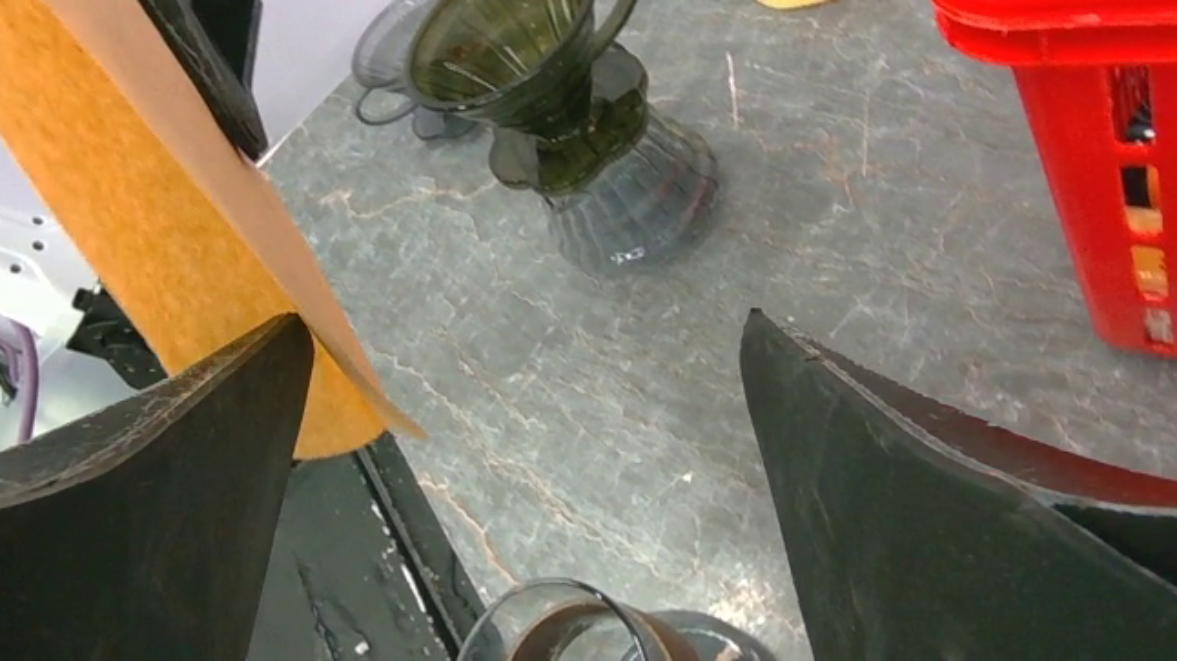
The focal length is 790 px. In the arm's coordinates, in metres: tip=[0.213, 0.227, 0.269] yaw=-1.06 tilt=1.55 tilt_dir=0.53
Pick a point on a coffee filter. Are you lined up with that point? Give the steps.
Coffee filter: at (112, 164)
Where the gripper would land if it went straight down: (822, 610)
Offset right in the image ≈ -0.049 m
Offset up in the image ≈ 0.016 m
Image right, in the arm's axes = (cos(yaw), sin(yaw)) = (cos(-1.06), sin(-1.06)) = (0.489, -0.872)
Image up, in the arm's axes = (-sin(yaw), cos(yaw)) = (0.872, 0.489)
Move = offset right × image right + offset up × image up = -0.049 × (0.489, -0.872) + 0.016 × (0.872, 0.489) = (-0.010, 0.051) m
New position = tip + move = (0.213, 0.227) + (-0.010, 0.051) = (0.203, 0.278) m
Length of the move = √((-0.010)² + 0.051²) = 0.052 m
Lined up (within 0.02 m)? 0.052 ≥ 0.02, so no
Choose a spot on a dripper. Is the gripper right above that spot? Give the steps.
Dripper: at (521, 28)
Where the gripper would land if it went straight down: (822, 610)
Offset right in the image ≈ -0.063 m
Offset up in the image ≈ 0.259 m
Image right, in the arm's axes = (cos(yaw), sin(yaw)) = (cos(-1.06), sin(-1.06)) = (0.489, -0.872)
Image up, in the arm's axes = (-sin(yaw), cos(yaw)) = (0.872, 0.489)
Move = offset right × image right + offset up × image up = -0.063 × (0.489, -0.872) + 0.259 × (0.872, 0.489) = (0.195, 0.182) m
New position = tip + move = (0.213, 0.227) + (0.195, 0.182) = (0.408, 0.409) m
Length of the move = √(0.195² + 0.182²) = 0.267 m
Lined up (within 0.02 m)? 0.267 ≥ 0.02, so no
